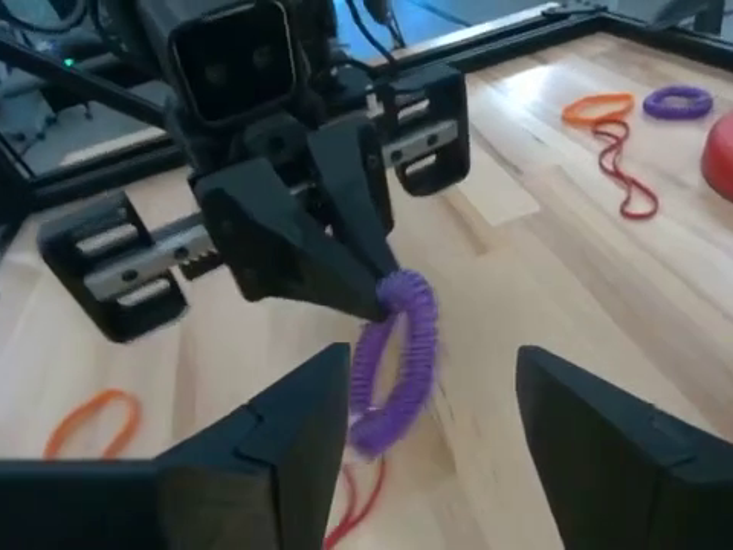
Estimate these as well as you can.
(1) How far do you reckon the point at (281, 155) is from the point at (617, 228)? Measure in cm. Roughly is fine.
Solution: Roughly 23 centimetres.
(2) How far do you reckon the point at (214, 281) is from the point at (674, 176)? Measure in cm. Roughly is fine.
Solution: Roughly 35 centimetres.
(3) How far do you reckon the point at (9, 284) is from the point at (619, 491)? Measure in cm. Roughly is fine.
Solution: Roughly 53 centimetres.
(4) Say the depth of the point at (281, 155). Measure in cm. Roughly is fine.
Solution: Roughly 20 centimetres.
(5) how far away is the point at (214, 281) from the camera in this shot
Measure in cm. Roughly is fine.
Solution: Roughly 39 centimetres.
